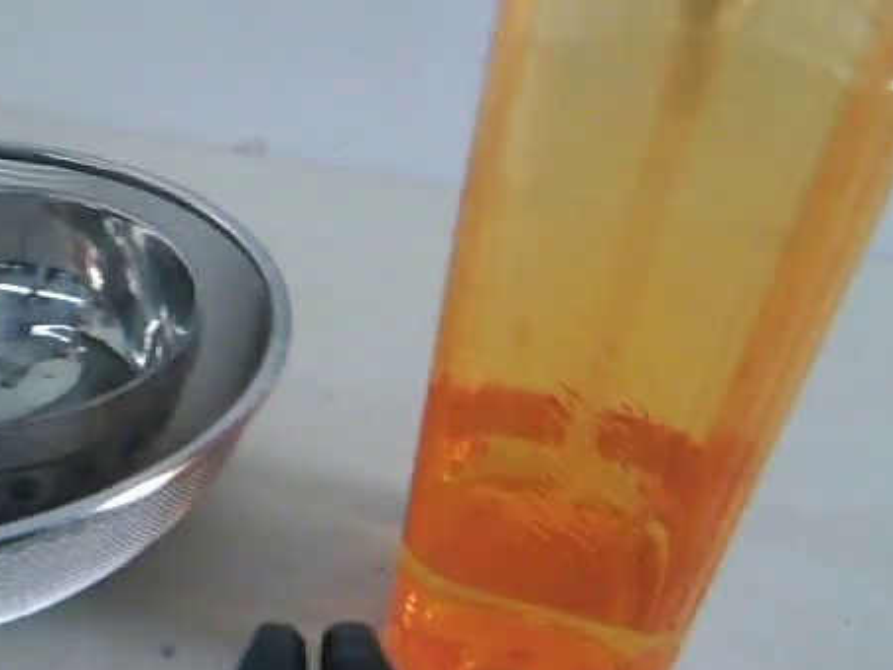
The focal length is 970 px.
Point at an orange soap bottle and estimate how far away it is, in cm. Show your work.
Position in the image: (629, 395)
Edges: (443, 316), (801, 386)
Apparent size = √((801 − 443)² + (386 − 316)²) = 365 px
True size ≈ 6.9 cm
Depth = focal length × true size / apparent size = 970 × 6.9 / 365 = 18.3 cm
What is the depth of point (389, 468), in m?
0.348
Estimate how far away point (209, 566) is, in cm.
30.5
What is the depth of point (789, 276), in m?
0.171
